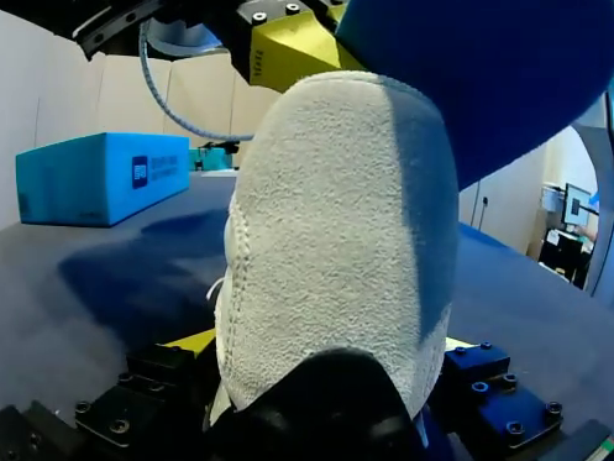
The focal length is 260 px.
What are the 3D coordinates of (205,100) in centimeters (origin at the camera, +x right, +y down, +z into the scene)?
(-103.4, -130.3, 226.5)

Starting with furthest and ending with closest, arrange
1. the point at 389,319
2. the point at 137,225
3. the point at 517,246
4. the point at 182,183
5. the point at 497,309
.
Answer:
the point at 517,246
the point at 182,183
the point at 137,225
the point at 497,309
the point at 389,319

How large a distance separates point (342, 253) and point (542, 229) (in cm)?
303.4

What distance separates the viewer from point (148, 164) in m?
0.42

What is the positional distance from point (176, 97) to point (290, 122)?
9.752 feet

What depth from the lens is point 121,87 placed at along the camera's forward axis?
5.737ft

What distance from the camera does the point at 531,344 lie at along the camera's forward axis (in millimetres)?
127

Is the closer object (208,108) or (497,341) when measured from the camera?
(497,341)

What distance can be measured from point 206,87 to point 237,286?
9.176ft

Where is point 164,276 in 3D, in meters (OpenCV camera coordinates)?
(-0.128, 0.040, 0.208)

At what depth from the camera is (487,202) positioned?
1877 millimetres

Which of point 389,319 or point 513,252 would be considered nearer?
point 389,319

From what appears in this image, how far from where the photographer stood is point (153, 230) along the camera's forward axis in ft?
1.05

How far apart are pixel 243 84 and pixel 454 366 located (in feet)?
8.63

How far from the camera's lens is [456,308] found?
7.32 inches

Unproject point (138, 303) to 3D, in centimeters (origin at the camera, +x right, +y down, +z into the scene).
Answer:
(-12.8, 5.4, 16.3)

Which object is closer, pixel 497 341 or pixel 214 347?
pixel 214 347

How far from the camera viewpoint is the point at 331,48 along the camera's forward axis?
0.06 meters

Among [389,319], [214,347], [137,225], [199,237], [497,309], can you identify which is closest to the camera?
[389,319]

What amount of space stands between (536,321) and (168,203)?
1.946ft

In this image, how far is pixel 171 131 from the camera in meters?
2.37

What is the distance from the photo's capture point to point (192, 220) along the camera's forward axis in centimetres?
37.5

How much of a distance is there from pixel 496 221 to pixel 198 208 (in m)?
2.60
